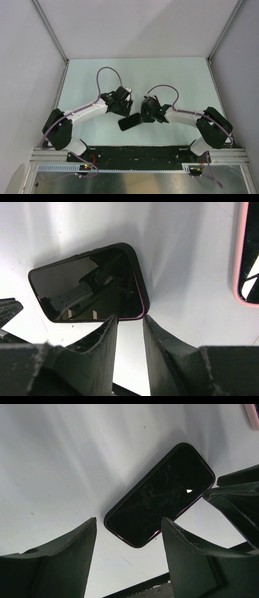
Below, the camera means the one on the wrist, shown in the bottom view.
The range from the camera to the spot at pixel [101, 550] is 0.243 m.
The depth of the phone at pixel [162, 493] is 0.204 m.
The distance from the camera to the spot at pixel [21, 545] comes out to 0.226 m.
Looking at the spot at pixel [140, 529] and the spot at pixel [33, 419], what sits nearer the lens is the spot at pixel [33, 419].
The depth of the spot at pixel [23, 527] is 0.215 m.
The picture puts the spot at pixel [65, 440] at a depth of 0.179 m.
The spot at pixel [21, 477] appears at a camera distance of 0.190 m.
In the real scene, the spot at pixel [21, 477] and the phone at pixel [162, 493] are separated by 0.173 m, point to point.
